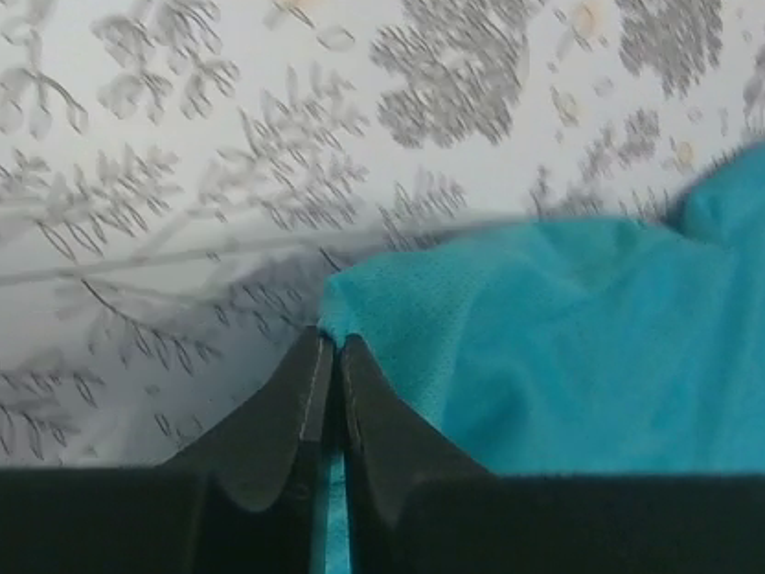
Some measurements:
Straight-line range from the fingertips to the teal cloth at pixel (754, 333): 21.7 cm.
